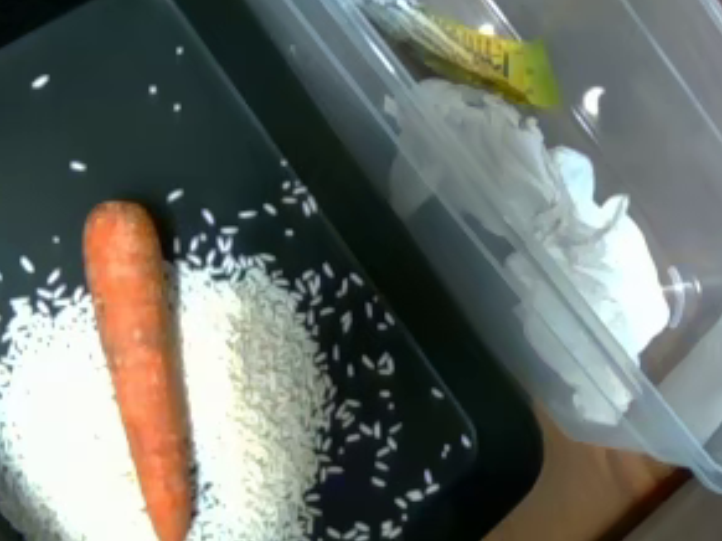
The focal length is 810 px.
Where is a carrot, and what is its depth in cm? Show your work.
Pixel: (122, 254)
Endpoints: (113, 381), (177, 371)
Size in pixels = sqrt((177 - 113)^2 + (381 - 371)^2) = 65 px
Actual size ≈ 2.3 cm
Distance from the camera = focal length * actual size / size in pixels = 810 * 2.3 / 65 = 28.7 cm
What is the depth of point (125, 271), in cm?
28.7
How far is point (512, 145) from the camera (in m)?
0.334
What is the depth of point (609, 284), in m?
0.373
